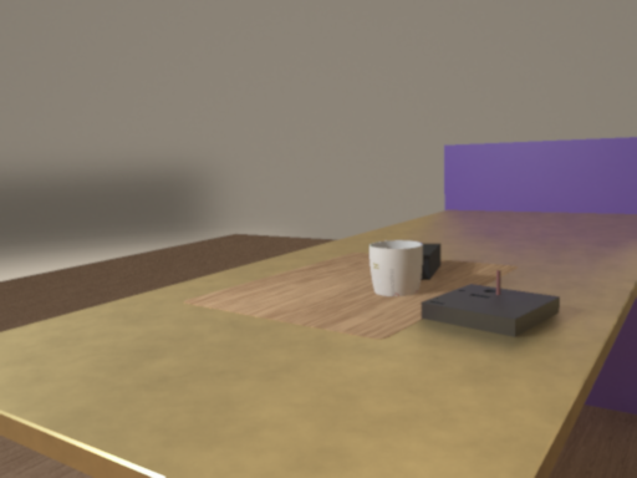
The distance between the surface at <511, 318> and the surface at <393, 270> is 261 millimetres.
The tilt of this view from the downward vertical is 82 deg.
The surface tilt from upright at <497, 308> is 90 deg.
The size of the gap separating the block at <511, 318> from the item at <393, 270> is 87 millimetres.
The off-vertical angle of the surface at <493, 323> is 1 deg.
